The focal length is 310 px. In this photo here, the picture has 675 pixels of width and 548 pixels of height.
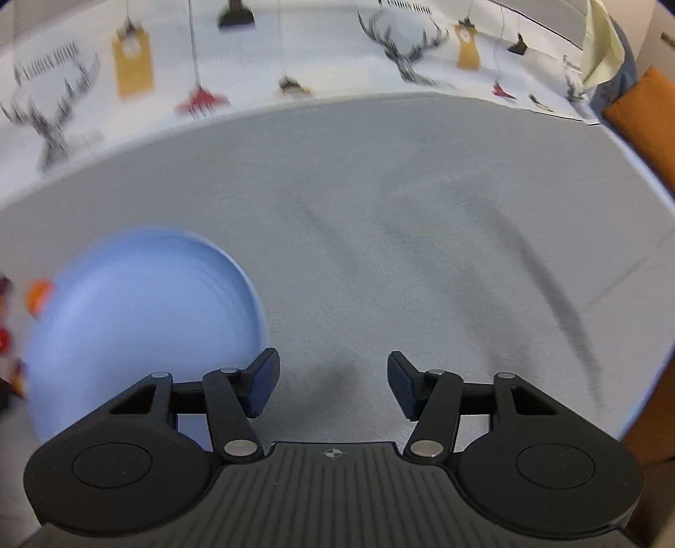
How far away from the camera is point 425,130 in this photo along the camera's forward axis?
1.264ft

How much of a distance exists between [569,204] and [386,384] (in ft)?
1.23

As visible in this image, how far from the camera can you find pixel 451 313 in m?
0.24

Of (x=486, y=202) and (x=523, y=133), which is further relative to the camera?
(x=523, y=133)

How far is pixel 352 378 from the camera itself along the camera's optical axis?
207 mm

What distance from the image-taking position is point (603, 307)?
0.25 meters

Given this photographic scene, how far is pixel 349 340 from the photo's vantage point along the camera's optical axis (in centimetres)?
22.2

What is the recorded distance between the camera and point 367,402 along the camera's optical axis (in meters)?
0.20

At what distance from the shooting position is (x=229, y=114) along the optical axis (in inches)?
14.52

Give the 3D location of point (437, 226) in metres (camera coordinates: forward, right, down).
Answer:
(0.287, 0.099, -0.054)

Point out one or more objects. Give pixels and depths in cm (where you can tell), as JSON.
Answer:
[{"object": "orange cushion", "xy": [646, 114]}, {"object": "plate", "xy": [139, 316], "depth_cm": 21.0}]

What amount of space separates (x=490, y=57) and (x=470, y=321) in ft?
2.10

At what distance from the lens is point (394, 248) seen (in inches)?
10.58

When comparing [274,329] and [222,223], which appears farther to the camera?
[222,223]

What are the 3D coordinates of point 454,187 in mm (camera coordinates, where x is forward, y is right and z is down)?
(324, 134, -108)

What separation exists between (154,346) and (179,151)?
242mm

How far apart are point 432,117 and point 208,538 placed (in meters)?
0.50

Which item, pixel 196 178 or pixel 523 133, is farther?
pixel 523 133
